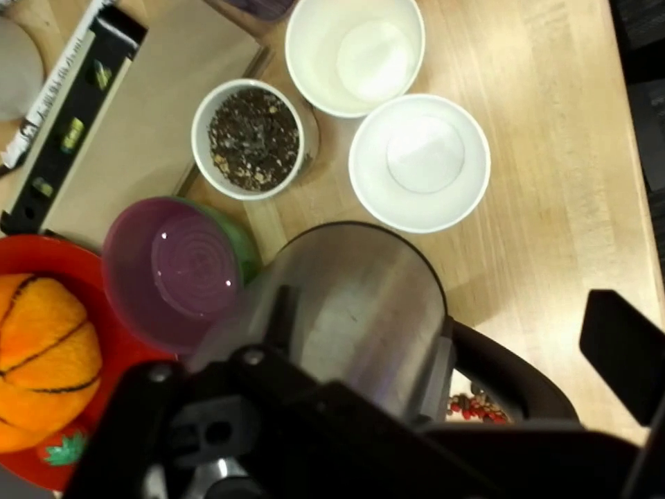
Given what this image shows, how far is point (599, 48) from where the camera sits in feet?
1.065

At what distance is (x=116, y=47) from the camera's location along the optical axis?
388 mm

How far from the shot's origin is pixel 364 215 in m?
0.384

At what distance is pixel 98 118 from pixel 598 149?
1.219 ft

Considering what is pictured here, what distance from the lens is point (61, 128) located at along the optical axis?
0.416 meters

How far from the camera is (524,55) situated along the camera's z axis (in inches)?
13.22

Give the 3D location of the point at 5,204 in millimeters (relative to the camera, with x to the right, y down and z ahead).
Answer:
(-290, -40, 463)

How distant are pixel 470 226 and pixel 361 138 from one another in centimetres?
12.6

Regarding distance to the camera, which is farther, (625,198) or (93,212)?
(93,212)

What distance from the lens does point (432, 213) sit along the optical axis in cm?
32.3

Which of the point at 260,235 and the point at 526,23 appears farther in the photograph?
the point at 260,235

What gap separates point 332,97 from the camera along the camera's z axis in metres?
0.322

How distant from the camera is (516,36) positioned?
334 millimetres

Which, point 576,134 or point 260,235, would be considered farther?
point 260,235

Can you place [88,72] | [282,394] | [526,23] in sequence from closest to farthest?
1. [282,394]
2. [526,23]
3. [88,72]

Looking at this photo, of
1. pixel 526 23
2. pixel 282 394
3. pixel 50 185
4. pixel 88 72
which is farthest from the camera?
pixel 50 185

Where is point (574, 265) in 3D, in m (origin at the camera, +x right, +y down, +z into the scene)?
(0.175, 0.011, 0.360)

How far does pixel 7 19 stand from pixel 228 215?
226mm

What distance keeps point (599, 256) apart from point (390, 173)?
6.31 inches

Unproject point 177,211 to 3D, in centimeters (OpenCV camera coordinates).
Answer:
(-11.8, -2.9, 39.3)

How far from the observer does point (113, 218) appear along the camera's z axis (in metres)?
0.425

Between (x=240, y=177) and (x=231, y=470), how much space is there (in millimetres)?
216

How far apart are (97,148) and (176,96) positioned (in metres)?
0.083
